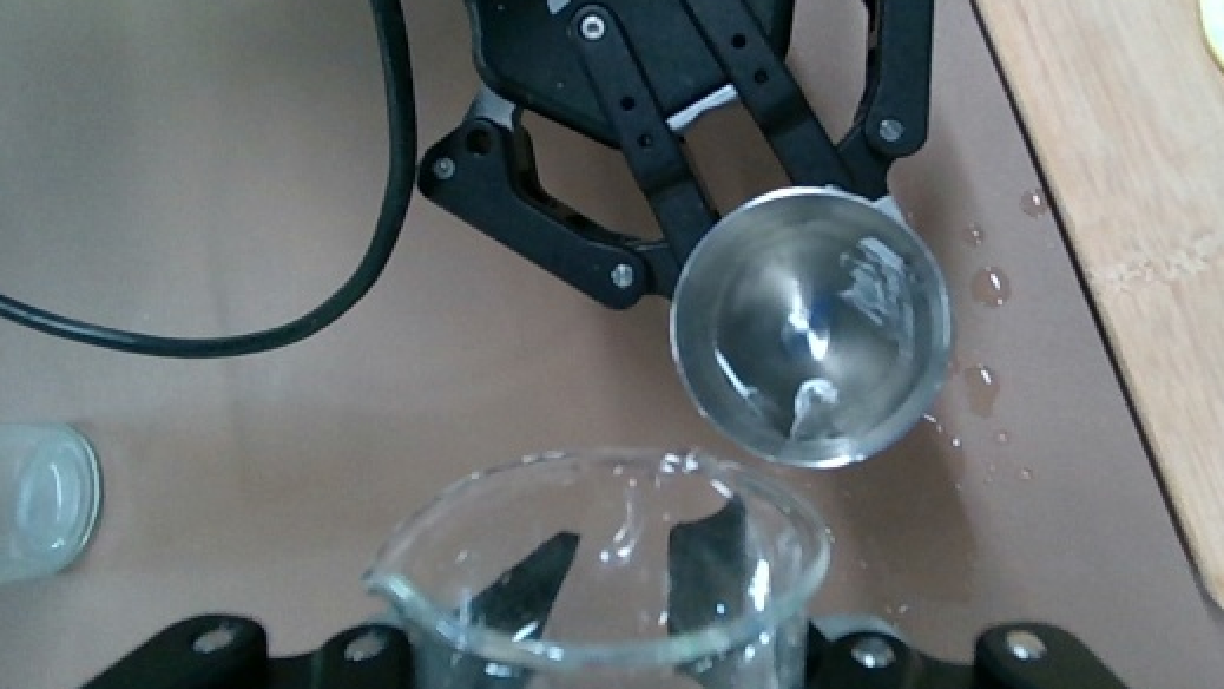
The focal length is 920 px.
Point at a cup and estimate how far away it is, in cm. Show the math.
Location: (20, 480)
Opposite edges: (22, 425), (22, 579)
Size in the image = 579 - 425 = 154 px
Actual size ≈ 6.9 cm
Distance = focal length · actual size / size in the image = 920 · 6.9 / 154 = 41.2 cm
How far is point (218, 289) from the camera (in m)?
0.416
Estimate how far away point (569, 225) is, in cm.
21.0
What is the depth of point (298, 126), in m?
0.412
